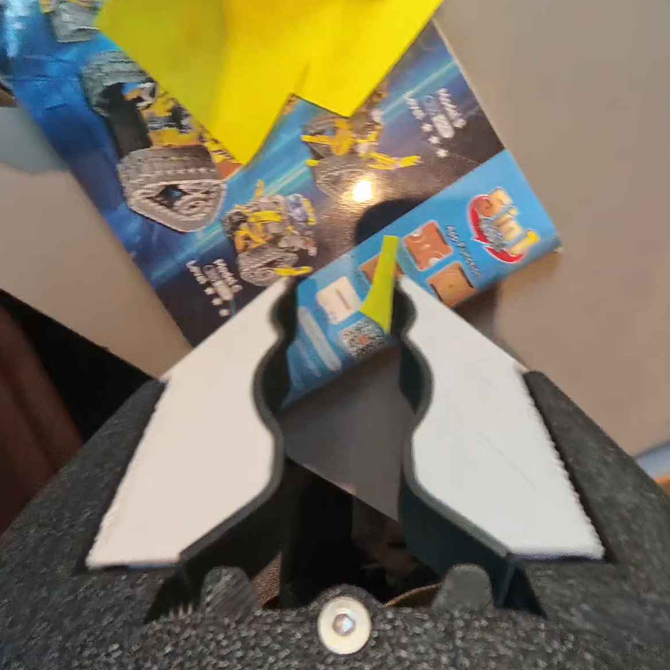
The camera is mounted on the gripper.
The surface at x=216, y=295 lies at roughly 16.5cm from the camera.
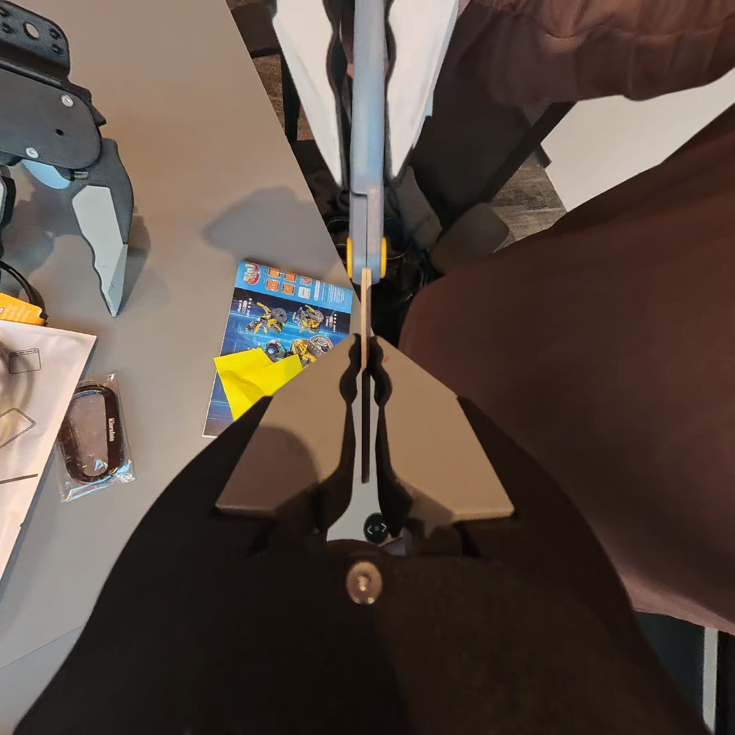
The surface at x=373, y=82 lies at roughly 11.5cm from the camera.
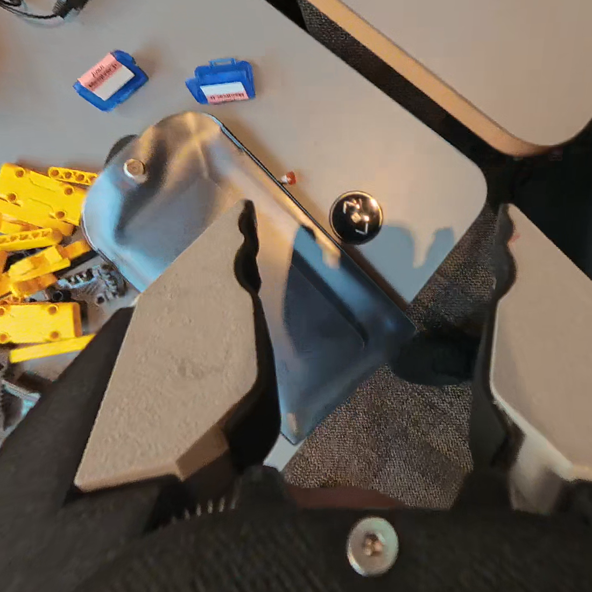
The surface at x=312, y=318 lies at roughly 28.7cm from the camera.
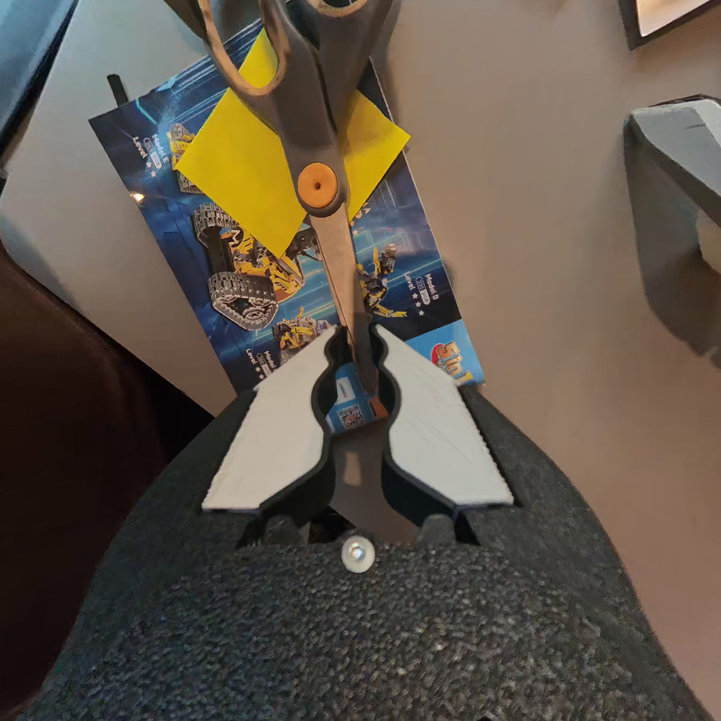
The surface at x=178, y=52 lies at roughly 13.6cm from the camera.
